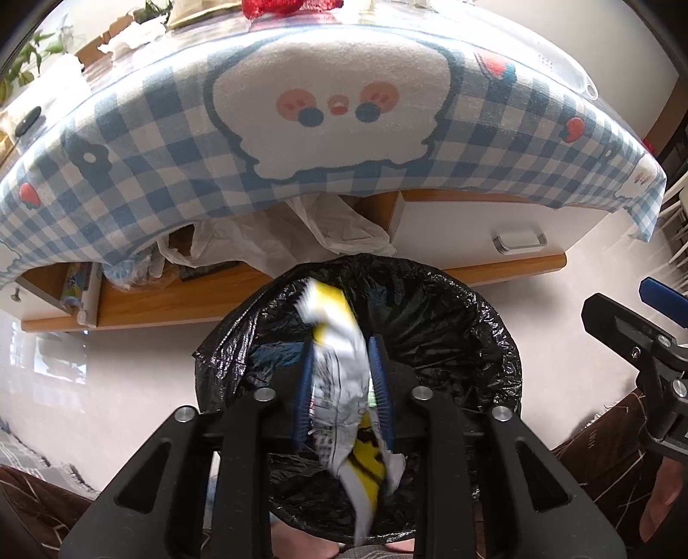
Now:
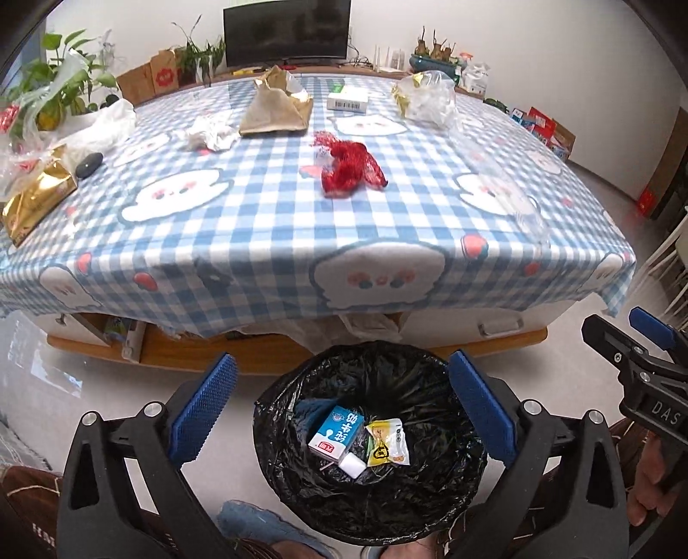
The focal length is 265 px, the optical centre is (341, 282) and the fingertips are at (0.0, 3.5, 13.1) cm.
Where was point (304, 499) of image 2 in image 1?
[275, 485]
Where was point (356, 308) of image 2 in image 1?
[308, 177]
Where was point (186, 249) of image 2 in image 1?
[58, 126]
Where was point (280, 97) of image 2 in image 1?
out of view
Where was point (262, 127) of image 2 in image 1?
[193, 14]
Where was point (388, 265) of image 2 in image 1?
[345, 68]
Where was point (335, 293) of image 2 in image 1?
[261, 143]
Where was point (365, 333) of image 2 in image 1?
[344, 245]
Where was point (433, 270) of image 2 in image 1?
[429, 86]
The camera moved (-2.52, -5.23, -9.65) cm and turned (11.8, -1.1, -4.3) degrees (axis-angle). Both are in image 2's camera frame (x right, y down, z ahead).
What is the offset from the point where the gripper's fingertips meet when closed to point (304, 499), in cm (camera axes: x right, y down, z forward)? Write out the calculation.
Same point in image 1: (275, 485)
Lens distortion: too large to triangulate
Estimated depth ≈ 23.4 cm
Right of the camera ≈ -4.4 cm
Down from the camera ≈ 25.7 cm
From the fingertips = (right, down, depth) - fingertips = (-4.4, 25.7, 23.4) - (0.0, 3.5, 13.1) = (-4.4, 22.2, 10.3) cm
Is that point where the fingertips would close? no
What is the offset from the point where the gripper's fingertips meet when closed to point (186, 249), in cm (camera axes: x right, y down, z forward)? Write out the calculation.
Same point in image 1: (58, 126)
Lens distortion: too large to triangulate
Estimated depth ≈ 16.7 cm
Right of the camera ≈ -11.2 cm
Down from the camera ≈ -2.4 cm
From the fingertips = (right, down, depth) - fingertips = (-11.2, -2.4, 16.7) - (0.0, 3.5, 13.1) = (-11.2, -5.9, 3.6) cm
Is that point where the fingertips would close? no
